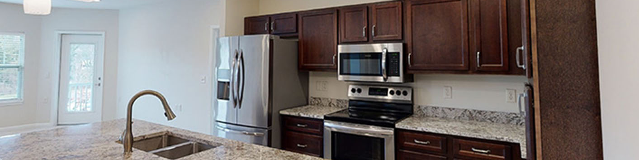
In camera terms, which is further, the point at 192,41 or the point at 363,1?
the point at 192,41

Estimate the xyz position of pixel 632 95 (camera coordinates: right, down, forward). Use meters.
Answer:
(0.66, 0.03, 0.66)

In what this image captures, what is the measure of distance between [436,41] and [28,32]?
21.9ft

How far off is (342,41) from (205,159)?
189 cm

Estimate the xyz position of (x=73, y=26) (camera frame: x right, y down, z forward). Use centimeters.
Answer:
(-442, -96, 567)

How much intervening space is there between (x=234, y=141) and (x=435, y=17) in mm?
1803

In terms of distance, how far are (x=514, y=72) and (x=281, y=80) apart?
79.1 inches

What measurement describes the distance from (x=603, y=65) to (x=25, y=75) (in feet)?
24.6

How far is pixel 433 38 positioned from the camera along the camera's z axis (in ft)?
8.30

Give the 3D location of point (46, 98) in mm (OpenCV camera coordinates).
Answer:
(-4954, 336, 5746)

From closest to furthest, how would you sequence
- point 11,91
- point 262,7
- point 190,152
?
point 190,152 → point 262,7 → point 11,91

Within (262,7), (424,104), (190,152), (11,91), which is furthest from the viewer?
(11,91)

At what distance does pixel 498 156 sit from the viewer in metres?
2.06

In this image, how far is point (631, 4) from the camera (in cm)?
64

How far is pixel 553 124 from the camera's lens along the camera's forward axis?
983 millimetres

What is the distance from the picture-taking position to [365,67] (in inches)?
112

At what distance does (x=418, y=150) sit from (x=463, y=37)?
0.93 meters

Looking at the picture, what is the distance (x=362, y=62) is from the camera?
285cm

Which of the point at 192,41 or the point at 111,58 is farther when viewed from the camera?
the point at 111,58

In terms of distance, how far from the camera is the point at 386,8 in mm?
2756

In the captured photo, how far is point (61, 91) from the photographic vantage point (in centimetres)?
579

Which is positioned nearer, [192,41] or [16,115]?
[192,41]

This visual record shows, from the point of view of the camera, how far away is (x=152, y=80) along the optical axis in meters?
5.23
